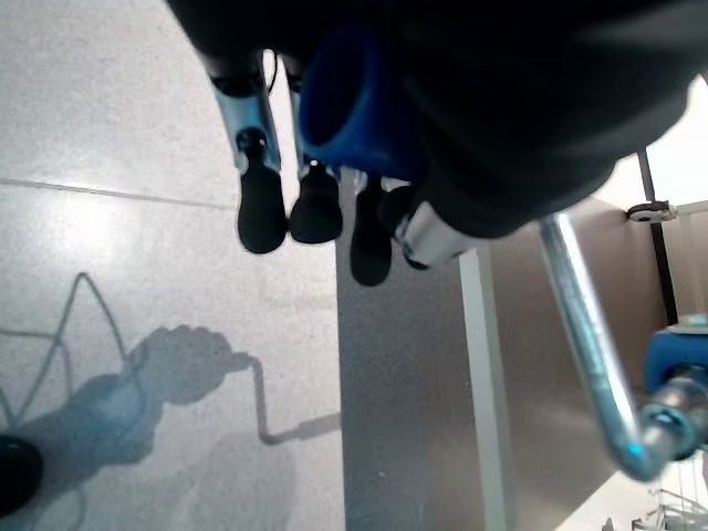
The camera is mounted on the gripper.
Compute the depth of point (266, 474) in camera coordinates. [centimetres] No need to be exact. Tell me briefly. That's 43 cm.
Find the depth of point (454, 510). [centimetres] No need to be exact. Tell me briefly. Maybe 61 cm.
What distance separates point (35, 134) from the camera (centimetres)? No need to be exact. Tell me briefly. I'd say 35 cm.
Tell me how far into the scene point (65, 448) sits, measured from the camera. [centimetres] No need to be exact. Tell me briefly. About 33 cm from the camera.
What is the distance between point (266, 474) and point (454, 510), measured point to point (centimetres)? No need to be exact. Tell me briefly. My estimate is 37 cm.
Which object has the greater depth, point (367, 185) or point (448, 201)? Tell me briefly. Point (367, 185) is the more distant one.
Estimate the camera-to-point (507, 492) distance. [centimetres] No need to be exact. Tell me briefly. The camera is 41 cm from point (507, 492).
